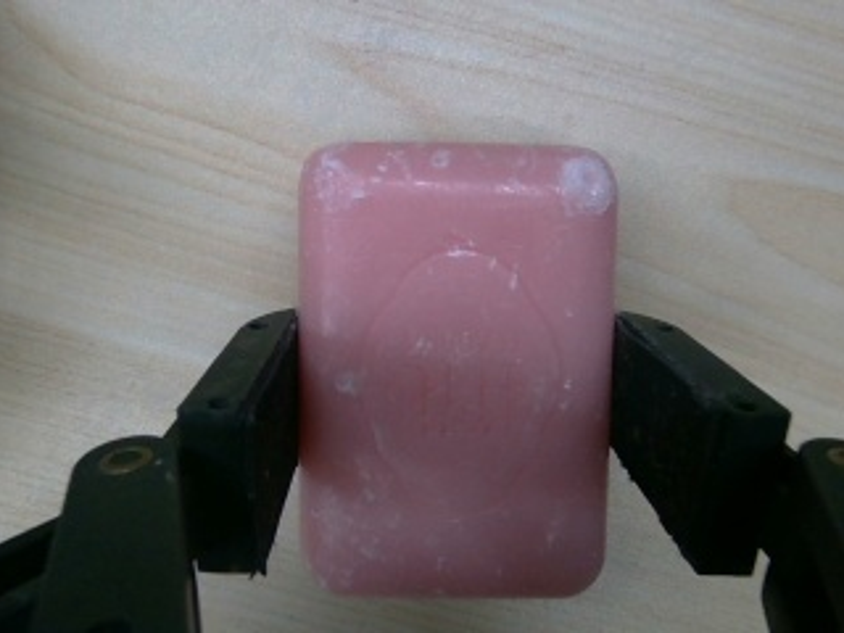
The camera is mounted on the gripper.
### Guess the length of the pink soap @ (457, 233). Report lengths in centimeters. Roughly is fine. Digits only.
6

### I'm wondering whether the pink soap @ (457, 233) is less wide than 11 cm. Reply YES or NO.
YES

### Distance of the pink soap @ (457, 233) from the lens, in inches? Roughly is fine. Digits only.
3

